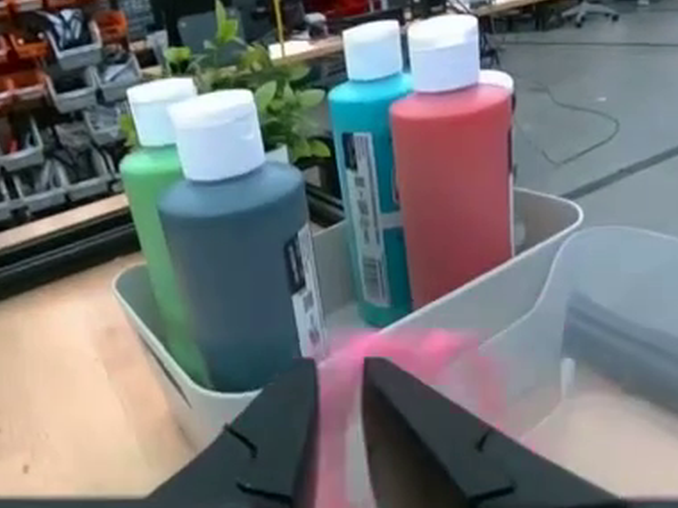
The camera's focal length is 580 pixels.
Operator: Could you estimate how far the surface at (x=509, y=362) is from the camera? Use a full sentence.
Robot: The estimated depth of the surface at (x=509, y=362) from the camera is 25.4 centimetres.
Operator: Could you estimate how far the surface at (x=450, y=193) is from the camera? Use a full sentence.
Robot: The estimated depth of the surface at (x=450, y=193) from the camera is 24.8 centimetres.
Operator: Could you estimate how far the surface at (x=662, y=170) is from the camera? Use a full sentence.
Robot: The estimated depth of the surface at (x=662, y=170) from the camera is 272.5 centimetres.
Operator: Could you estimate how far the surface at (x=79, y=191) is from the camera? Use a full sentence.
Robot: The estimated depth of the surface at (x=79, y=191) from the camera is 198.1 centimetres.
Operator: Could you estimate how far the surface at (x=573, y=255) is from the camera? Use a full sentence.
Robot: The estimated depth of the surface at (x=573, y=255) from the camera is 25.6 centimetres.
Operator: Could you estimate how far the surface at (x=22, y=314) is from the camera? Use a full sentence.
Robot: The estimated depth of the surface at (x=22, y=314) from the camera is 42.9 centimetres.
